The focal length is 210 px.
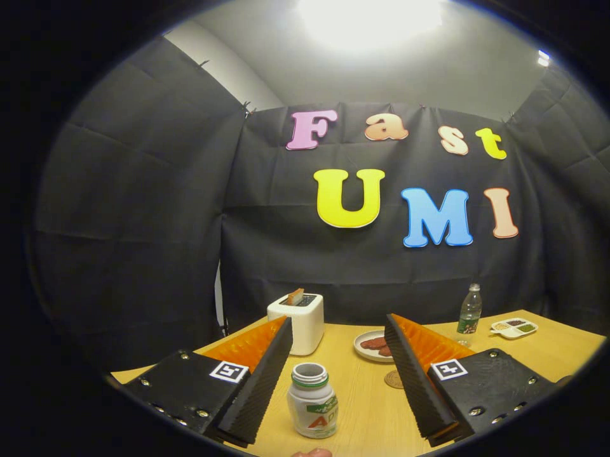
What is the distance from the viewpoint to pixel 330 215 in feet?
2.92

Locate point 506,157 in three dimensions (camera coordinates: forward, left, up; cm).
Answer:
(65.8, -112.1, 50.0)

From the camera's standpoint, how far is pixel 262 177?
3.386 ft

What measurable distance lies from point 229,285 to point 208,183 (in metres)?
0.61

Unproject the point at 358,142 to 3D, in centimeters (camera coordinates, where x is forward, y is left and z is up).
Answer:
(93.3, -25.2, 50.7)

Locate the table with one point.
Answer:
(368,413)

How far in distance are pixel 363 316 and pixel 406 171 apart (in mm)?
777

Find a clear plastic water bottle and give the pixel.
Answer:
[469, 315]

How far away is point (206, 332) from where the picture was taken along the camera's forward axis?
78.9 cm

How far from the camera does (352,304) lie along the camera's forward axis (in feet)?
2.59

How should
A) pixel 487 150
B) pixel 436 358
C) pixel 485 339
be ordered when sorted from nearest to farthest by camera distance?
pixel 436 358 < pixel 485 339 < pixel 487 150

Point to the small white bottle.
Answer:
[312, 400]

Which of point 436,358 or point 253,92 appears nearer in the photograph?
point 436,358

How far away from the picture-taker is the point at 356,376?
0.34m

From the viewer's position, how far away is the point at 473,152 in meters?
0.74

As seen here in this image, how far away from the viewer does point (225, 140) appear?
1046mm

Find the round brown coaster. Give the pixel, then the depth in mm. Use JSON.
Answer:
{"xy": [394, 380], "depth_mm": 285}

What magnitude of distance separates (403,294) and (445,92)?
2.41 m

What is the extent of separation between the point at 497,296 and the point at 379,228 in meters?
0.71

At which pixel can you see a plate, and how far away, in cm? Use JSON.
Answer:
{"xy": [370, 357], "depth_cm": 40.9}

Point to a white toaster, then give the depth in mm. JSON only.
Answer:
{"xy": [298, 323], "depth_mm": 457}

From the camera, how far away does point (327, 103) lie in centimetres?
105.2

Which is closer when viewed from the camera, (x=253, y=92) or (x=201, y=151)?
(x=201, y=151)
